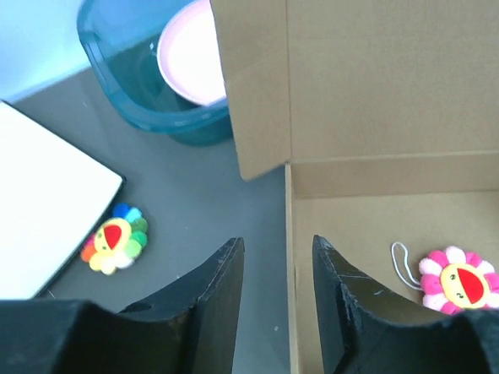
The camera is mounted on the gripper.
Which word, left or right, makes 'the pink flower plush is not to the ___ of the gripper' true from the camera's view?
a. left
b. right
Answer:
a
If the pink flower plush were knocked straight sideways toward the farther of the photo's left and right edges, which edge would it head for, right or left?
a. left
b. right
Answer:
a
